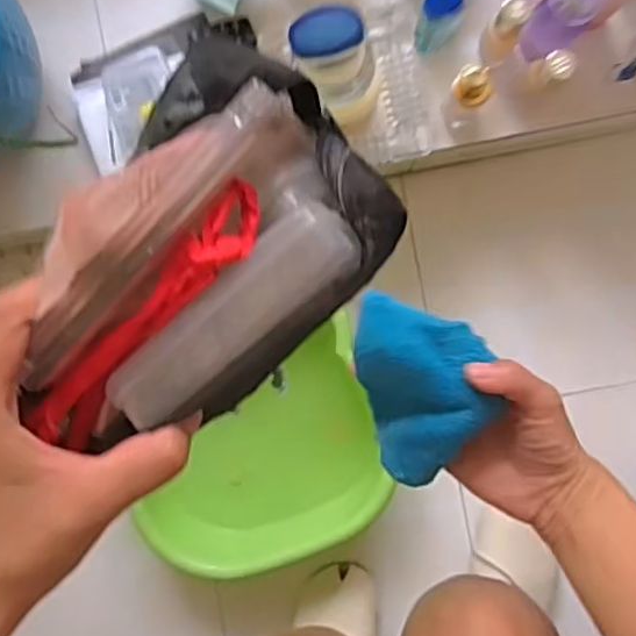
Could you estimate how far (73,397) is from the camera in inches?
11.31

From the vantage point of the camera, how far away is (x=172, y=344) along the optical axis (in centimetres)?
27.2

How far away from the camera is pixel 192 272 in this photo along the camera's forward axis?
0.27 metres

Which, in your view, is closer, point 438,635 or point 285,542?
point 438,635

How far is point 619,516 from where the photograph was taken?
407mm

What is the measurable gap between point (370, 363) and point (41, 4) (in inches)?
20.19

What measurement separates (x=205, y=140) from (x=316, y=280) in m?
0.07

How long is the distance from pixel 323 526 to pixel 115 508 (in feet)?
1.69

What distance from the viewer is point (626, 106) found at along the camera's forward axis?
0.67 m

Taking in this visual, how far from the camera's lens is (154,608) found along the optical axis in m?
1.01

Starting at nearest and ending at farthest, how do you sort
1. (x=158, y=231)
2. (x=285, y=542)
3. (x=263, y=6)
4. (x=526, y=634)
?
(x=158, y=231)
(x=526, y=634)
(x=263, y=6)
(x=285, y=542)

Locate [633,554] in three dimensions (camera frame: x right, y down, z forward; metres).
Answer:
(0.167, 0.123, 0.396)

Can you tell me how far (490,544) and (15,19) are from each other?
0.69m

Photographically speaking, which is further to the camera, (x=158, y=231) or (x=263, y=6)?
(x=263, y=6)

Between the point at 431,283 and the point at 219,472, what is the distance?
31.1 cm

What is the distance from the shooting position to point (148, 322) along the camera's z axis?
27.7 centimetres

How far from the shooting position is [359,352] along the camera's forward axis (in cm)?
45.6

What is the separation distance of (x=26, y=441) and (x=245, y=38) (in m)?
0.54

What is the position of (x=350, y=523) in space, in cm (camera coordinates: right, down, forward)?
(3.3, 20.1, 74.4)

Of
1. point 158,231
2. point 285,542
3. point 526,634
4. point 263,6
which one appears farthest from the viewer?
point 285,542

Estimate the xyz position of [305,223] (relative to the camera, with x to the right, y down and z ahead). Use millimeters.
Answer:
(-5, -36, 265)

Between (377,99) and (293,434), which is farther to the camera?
(293,434)

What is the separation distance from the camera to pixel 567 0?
0.56 metres
